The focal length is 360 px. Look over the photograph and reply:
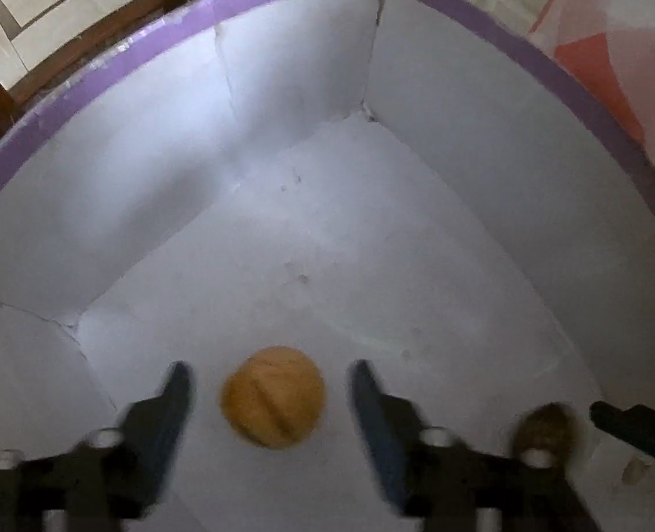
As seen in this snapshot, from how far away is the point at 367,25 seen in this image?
156 mm

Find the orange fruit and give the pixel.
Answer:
[273,405]

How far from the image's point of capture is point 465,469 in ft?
0.219

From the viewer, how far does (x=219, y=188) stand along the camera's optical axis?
0.192 meters

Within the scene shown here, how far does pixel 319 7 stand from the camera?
0.437ft

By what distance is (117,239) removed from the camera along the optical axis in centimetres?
15.8

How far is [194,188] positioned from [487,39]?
164 millimetres

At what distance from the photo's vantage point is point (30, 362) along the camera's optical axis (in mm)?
111

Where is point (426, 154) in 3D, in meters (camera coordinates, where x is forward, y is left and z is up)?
(0.209, -0.063, 0.069)

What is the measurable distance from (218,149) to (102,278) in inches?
3.72

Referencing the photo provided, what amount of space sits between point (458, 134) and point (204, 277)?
160 millimetres

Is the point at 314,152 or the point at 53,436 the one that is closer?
the point at 53,436

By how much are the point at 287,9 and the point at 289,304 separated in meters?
0.145

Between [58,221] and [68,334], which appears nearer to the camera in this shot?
[58,221]

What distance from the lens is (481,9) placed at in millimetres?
113

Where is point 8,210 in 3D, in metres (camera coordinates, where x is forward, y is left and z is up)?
(0.093, 0.118, 0.023)

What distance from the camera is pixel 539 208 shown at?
0.540ft

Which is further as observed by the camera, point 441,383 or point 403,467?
point 441,383

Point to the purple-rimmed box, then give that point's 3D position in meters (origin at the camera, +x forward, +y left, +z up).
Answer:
(101,75), at (0.094, 0.077, 0.070)
